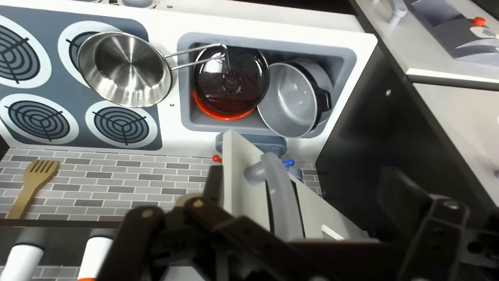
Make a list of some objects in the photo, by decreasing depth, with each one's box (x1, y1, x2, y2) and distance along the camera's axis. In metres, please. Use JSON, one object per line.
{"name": "grey cooking pot", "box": [257, 59, 335, 139], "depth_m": 0.501}
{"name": "orange pot", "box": [192, 90, 255, 121], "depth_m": 0.488}
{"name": "wooden spatula", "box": [6, 160, 59, 219], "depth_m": 0.484}
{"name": "dark glass pot lid", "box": [193, 46, 269, 115], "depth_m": 0.443}
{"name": "grey cooking pot", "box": [78, 32, 227, 107], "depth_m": 0.405}
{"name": "white bottle", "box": [0, 228, 47, 281], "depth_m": 0.334}
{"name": "white bottle", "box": [77, 237, 113, 281], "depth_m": 0.328}

